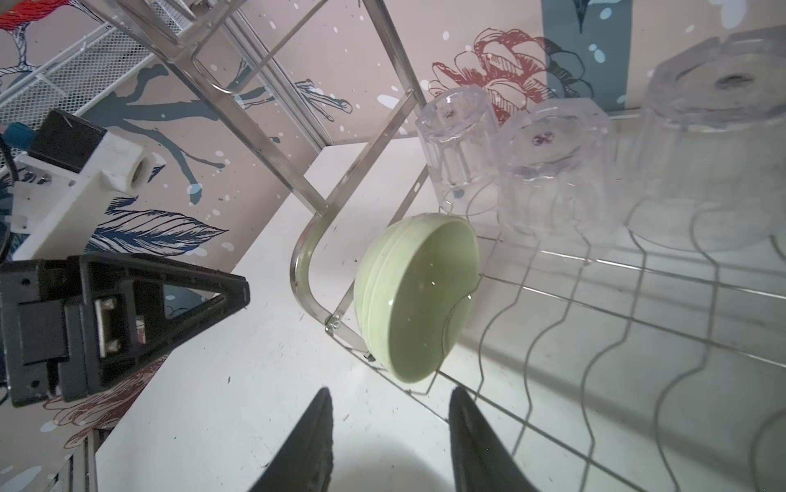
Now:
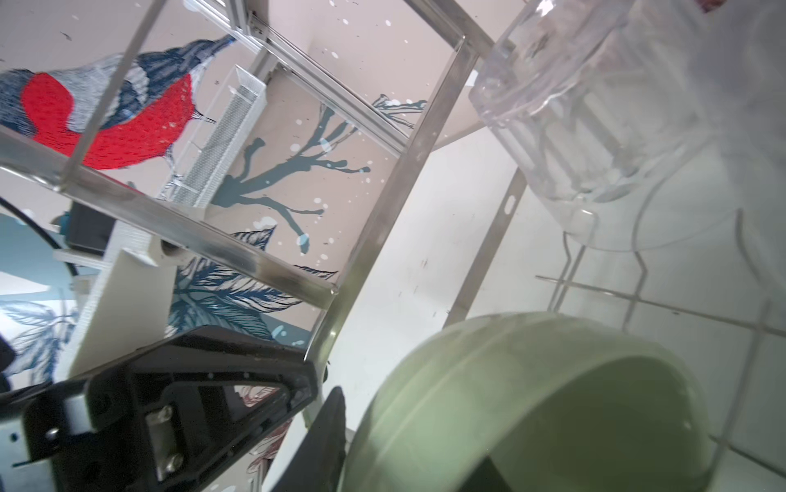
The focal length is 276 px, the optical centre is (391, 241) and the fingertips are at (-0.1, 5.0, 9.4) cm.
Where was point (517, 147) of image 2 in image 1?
[433, 154]
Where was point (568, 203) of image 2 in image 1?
[445, 188]
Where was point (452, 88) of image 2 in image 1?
[401, 116]
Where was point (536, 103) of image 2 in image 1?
[444, 138]
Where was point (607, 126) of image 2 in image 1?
[466, 157]
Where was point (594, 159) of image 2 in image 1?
[459, 170]
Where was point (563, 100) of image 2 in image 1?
[454, 141]
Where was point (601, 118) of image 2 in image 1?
[465, 153]
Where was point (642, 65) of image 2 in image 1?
[481, 138]
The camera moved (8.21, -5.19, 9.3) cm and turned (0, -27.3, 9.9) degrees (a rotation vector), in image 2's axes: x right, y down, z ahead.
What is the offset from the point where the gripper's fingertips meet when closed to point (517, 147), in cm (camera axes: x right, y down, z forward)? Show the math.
Match in image 1: (433, 154)
Lens distortion: small
Without the rotation = (433, 154) rotated by (0, 27.3, -9.9) degrees = (569, 116)
Parallax in x = 569 - 517 = 52 px
Pixels from centre = 569 - 391 = 178 px
Depth = (focal length * move right - pixels from centre * move ahead) / parallax = (276 * 8.21 - 178 * 9.3) / 52 = (2265.96 - 1655.4) / 52 = 610.56 / 52 = 11.7 cm
Right of the camera ≈ 5.3 cm
Down from the camera ≈ -3.8 cm
Offset = (right, down, depth) - fingertips = (5.3, -3.8, 11.7) - (-0.1, 5.0, 9.4) = (5.4, -8.8, 2.3) cm
Is that point where the fingertips would close? no
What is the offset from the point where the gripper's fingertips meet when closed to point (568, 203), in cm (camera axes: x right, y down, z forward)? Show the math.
Match in image 1: (445, 188)
Lens distortion: small, but non-square pixels can throw off triangulation
Estimated depth ≈ 12.9 cm
Right of the camera = (x - centre x) * depth / focal length = (568 - 391) * 12.9 / 276 = 8.3 cm
Down from the camera = (y - centre y) * depth / focal length = (203 - 241) * 12.9 / 276 = -1.8 cm
Offset = (right, down, depth) - fingertips = (8.3, -1.8, 12.9) - (-0.1, 5.0, 9.4) = (8.4, -6.8, 3.5) cm
Is that point where the fingertips would close? no
